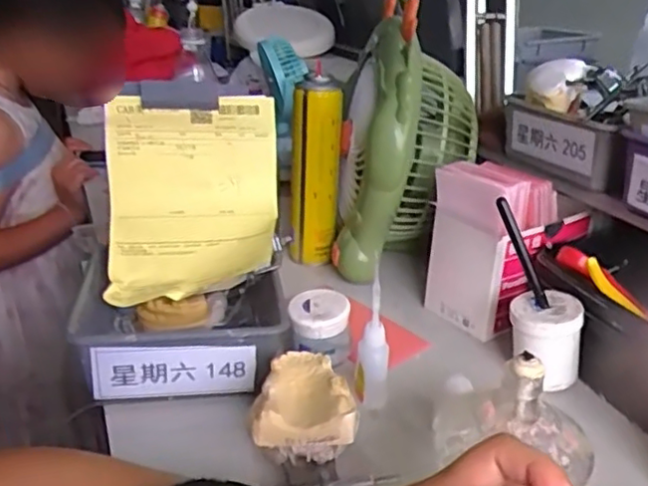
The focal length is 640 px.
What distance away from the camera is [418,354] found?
57.1cm

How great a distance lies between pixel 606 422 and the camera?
467 millimetres

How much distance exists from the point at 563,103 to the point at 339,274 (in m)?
0.286

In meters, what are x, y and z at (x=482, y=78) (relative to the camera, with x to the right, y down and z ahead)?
(0.198, -0.207, 0.795)

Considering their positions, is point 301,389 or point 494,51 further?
point 494,51

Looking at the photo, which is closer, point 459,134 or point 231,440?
point 231,440

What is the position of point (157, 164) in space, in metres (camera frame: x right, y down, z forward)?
(-0.153, -0.072, 0.600)

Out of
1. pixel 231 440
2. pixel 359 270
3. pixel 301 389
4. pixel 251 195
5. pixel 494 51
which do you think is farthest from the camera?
pixel 494 51

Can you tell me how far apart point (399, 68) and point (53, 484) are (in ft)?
1.504

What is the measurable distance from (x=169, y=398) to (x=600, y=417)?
32.4cm

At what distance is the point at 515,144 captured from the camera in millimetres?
660

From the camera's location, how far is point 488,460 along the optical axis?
10.26 inches

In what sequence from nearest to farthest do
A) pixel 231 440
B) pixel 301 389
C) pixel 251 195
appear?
pixel 301 389, pixel 231 440, pixel 251 195

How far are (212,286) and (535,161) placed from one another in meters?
0.348

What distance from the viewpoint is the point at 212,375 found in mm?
482

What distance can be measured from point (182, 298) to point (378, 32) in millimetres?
375

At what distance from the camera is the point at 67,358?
100.3 centimetres

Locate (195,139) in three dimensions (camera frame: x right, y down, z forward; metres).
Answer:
(-0.118, -0.095, 0.598)

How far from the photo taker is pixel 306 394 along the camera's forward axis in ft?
1.437

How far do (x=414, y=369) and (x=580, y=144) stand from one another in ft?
0.837

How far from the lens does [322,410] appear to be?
41.7 cm

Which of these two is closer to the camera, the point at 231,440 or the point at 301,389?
the point at 301,389

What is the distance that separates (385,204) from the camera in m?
0.637
